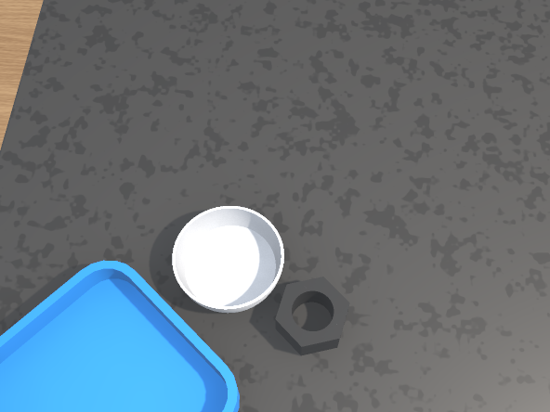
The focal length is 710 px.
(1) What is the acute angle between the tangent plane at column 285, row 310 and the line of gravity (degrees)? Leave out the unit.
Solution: 90
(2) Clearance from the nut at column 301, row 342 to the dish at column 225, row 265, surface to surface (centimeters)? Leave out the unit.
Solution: 0.6
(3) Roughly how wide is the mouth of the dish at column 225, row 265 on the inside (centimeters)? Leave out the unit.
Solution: 6.3
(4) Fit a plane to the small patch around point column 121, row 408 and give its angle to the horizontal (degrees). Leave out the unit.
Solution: 0
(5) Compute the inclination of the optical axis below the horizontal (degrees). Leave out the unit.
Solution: 64
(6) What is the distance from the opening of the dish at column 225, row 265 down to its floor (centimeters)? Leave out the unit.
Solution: 1.8
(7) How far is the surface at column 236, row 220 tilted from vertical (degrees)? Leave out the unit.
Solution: 15
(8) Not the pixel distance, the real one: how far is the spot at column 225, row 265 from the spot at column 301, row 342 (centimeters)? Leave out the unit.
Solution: 7.4
